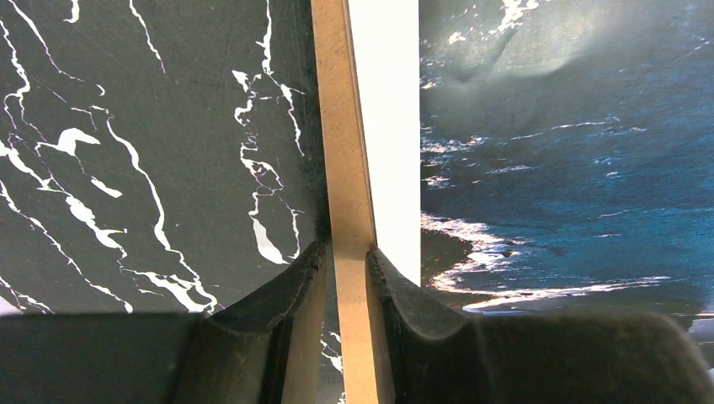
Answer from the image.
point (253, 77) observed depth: 0.108 m
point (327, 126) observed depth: 0.116 m
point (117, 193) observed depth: 0.138 m
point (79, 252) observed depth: 0.160 m
